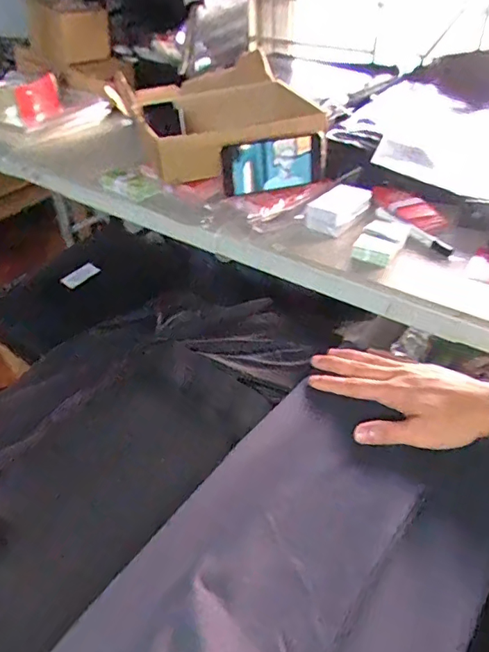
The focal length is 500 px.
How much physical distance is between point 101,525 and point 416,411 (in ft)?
1.020

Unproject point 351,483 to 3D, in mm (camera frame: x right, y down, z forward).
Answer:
(95, 140, 443)

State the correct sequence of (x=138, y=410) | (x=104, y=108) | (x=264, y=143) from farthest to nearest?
(x=104, y=108) → (x=264, y=143) → (x=138, y=410)

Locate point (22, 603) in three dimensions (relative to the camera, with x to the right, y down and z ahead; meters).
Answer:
(-0.171, 0.214, 0.383)

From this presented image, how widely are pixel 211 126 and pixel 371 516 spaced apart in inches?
35.93

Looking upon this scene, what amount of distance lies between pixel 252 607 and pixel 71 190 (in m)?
0.775

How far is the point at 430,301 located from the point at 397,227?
16.1 centimetres

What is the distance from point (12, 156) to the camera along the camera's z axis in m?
0.998

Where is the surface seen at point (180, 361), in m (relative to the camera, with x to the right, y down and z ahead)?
(-0.073, 0.040, 0.570)

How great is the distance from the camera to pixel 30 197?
1524 millimetres

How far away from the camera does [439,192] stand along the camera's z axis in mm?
746

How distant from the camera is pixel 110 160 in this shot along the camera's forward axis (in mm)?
1144

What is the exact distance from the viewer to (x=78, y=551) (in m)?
0.420

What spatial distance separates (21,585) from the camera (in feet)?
1.287

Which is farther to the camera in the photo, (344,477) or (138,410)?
(138,410)

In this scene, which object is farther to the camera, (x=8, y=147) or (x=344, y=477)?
(x=8, y=147)

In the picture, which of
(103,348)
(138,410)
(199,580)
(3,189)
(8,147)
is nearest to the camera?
(199,580)

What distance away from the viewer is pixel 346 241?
0.689m

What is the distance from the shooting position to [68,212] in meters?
1.359

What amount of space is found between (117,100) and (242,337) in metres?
0.692

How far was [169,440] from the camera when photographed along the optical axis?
494 millimetres

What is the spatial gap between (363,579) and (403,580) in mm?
31

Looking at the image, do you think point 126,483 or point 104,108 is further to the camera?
point 104,108
